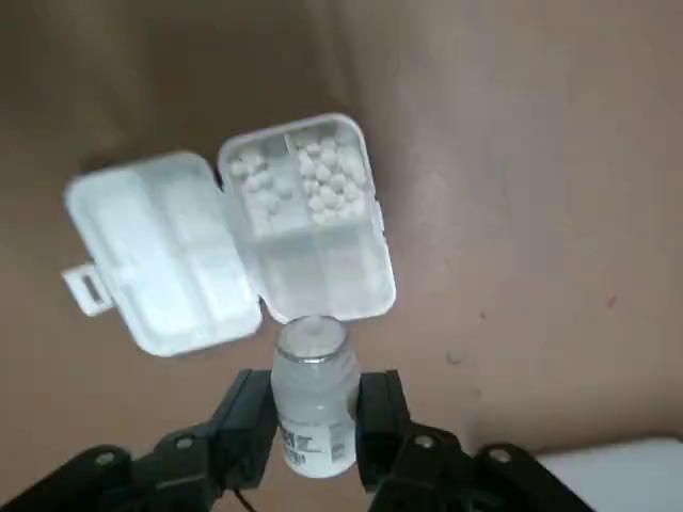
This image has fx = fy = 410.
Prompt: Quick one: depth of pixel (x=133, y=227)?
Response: 21.9 cm

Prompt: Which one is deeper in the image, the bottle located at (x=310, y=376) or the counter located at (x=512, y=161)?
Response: the counter

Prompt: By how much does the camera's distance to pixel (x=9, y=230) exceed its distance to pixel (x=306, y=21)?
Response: 4.5 cm

